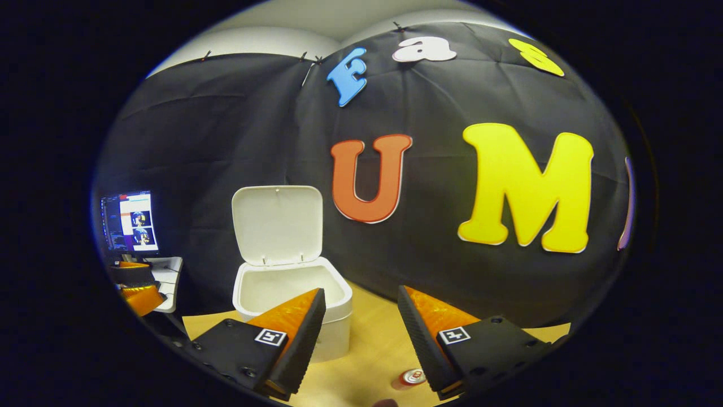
**Question:** whether pixel [299, 79] is farther from the viewer than pixel [396, 190]
(Y/N)
**Answer:** Y

**Question:** Which of pixel [274, 263] and pixel [308, 129] is at the front, depth-wise?
**Answer:** pixel [274, 263]

**Question:** How far does the camera sit from pixel [453, 262] in inches?
**Answer:** It's roughly 15 inches from the lens.

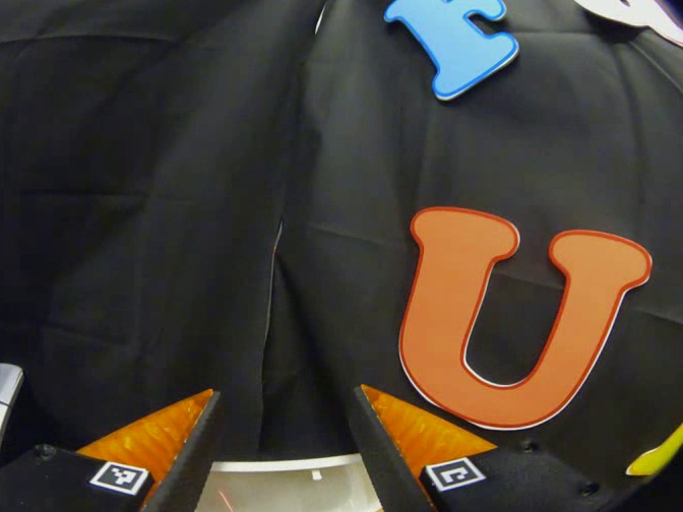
**Question:** whether pixel [507, 308] is farther from the viewer than pixel [280, 102]
(Y/N)
**Answer:** N

**Question:** Which of pixel [272, 212] and pixel [424, 123] is at the front, depth-wise?
**Answer:** pixel [424, 123]

**Question:** How far does the camera sit from pixel [32, 329] in inches?
**Answer:** It's roughly 17 inches from the lens.

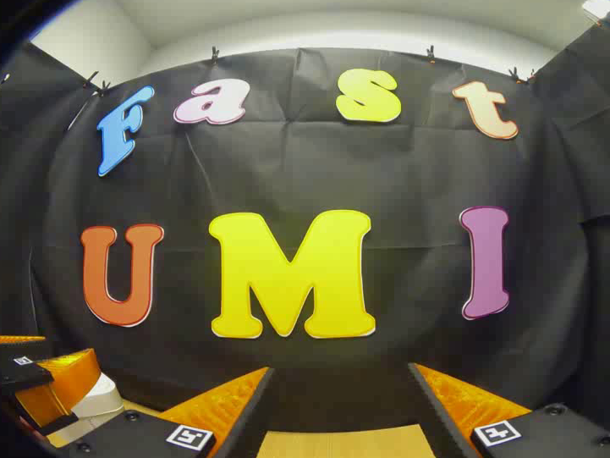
**Question:** whether pixel [412, 55] is farther from the viewer than pixel [343, 234]
(Y/N)
**Answer:** Y

**Question:** Which of pixel [284, 325] and pixel [481, 78] is at the front, depth-wise?
**Answer:** pixel [284, 325]

**Question:** How far does the camera sit from pixel [451, 238] in inches?
**Answer:** It's roughly 21 inches from the lens.

